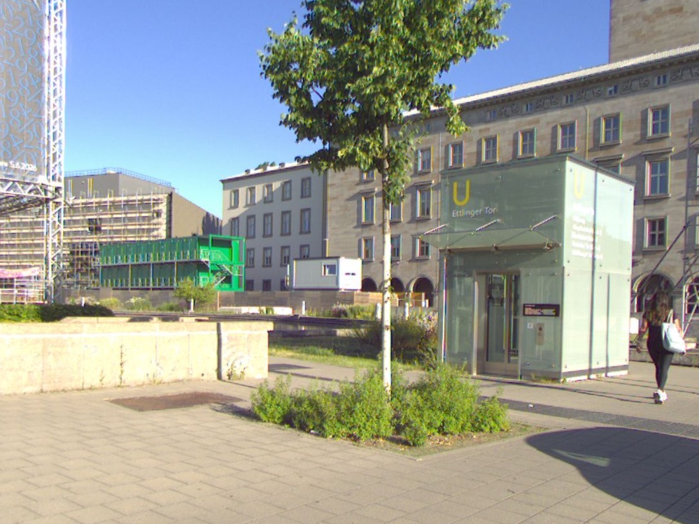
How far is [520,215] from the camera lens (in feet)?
47.8

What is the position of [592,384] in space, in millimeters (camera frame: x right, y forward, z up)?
(4375, 13181, -2173)

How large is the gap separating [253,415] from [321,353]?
9.62 meters

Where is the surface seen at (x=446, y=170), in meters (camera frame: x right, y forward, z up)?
(2.09, 15.84, 1.92)

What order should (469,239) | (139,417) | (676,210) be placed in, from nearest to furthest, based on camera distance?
1. (139,417)
2. (469,239)
3. (676,210)

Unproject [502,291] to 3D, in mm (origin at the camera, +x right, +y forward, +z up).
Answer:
(3323, 15816, -650)

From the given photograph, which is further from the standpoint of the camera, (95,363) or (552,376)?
(552,376)

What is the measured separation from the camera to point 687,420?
9213 millimetres

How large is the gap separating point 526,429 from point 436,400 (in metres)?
1.37

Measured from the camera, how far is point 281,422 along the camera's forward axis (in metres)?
7.64

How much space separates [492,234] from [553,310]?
6.05 feet

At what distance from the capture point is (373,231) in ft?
246

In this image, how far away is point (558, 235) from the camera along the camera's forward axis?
1400 centimetres

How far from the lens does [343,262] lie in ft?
208

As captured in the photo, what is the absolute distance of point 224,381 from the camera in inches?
421

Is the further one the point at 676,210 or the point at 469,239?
the point at 676,210

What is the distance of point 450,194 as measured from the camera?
51.3 feet

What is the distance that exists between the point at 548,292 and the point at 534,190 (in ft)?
6.42

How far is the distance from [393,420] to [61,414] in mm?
3737

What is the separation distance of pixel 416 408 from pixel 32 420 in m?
4.15

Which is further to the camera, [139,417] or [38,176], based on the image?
[38,176]

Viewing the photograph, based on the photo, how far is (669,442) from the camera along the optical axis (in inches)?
306

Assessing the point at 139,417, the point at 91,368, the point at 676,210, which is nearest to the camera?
the point at 139,417
